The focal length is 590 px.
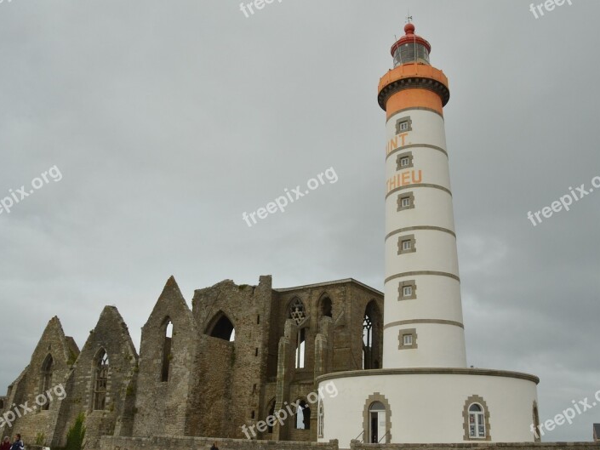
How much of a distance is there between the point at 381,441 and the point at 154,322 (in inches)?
706

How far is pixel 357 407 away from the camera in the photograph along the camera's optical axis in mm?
21592

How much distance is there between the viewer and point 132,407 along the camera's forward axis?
32724 mm

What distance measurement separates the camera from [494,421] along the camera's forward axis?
20372 millimetres

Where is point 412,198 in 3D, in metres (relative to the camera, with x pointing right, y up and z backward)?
(4.79, 1.12, -24.86)

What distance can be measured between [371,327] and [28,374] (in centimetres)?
2261

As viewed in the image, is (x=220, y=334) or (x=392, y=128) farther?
(x=220, y=334)

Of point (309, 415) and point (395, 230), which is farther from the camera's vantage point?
point (309, 415)

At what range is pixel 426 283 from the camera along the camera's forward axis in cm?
2332

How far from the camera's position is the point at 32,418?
36345mm

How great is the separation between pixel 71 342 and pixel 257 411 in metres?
16.1

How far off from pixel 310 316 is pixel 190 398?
8146 millimetres

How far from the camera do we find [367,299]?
3469cm

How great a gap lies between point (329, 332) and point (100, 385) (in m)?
14.8

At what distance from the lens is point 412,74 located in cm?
2645

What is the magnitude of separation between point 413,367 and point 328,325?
30.8 ft

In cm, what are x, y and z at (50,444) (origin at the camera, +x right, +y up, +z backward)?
(-1404, -1237, -3324)

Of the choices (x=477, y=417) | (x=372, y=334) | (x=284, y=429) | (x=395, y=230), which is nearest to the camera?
(x=477, y=417)

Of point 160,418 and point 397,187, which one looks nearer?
point 397,187

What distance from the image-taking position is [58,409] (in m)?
34.7

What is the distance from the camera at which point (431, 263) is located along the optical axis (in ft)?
77.6

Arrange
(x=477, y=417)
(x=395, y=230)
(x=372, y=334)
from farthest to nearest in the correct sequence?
(x=372, y=334) → (x=395, y=230) → (x=477, y=417)

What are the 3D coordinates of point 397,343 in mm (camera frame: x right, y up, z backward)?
(3842, -4680, -23110)
